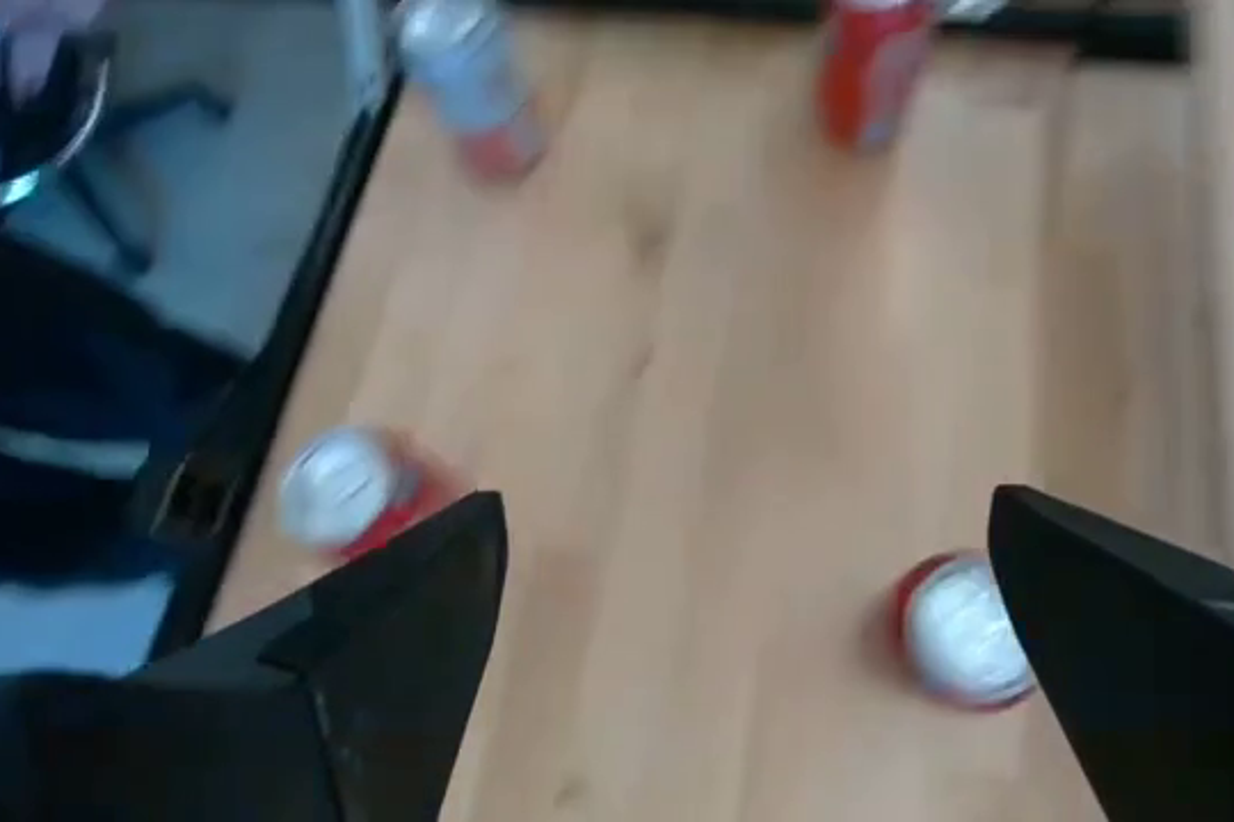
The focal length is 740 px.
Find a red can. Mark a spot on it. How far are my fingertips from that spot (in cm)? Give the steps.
Where the fingertips would meet: at (745, 537), depth ≈ 10.9 cm
Red can: at (890, 35), depth ≈ 41.5 cm
Forward = object depth - fingertip depth = 41.5 - 10.9 = 30.6 cm
Right of the fingertips ≈ 11.2 cm
Down from the fingertips ≈ -23.1 cm
Total distance = √(forward² + right² + down²) = √(30.6² + 11.2² + (-23.1)²) = 39.9 cm
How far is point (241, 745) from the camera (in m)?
0.05
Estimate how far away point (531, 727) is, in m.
0.41
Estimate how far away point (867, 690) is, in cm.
39.9
